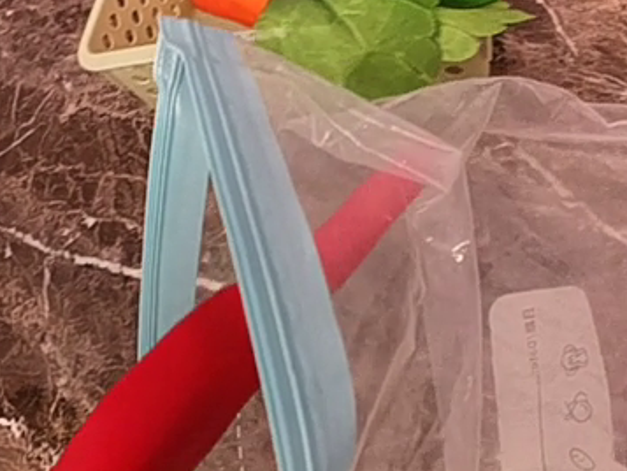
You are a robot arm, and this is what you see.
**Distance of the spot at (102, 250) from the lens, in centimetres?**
approximately 34.5 centimetres

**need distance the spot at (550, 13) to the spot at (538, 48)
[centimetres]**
approximately 2.8 centimetres

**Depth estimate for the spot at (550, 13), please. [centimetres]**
approximately 31.4 centimetres

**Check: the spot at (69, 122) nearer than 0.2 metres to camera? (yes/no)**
no

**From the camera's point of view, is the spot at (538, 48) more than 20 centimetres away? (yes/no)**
yes

